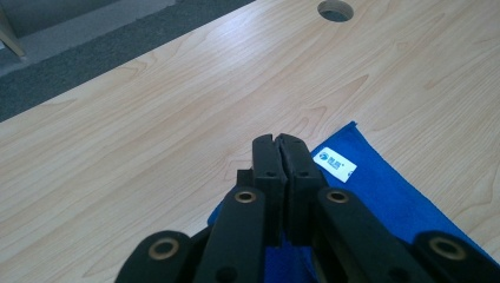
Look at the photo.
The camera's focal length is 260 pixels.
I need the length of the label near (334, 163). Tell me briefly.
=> Estimated 0.034 meters.
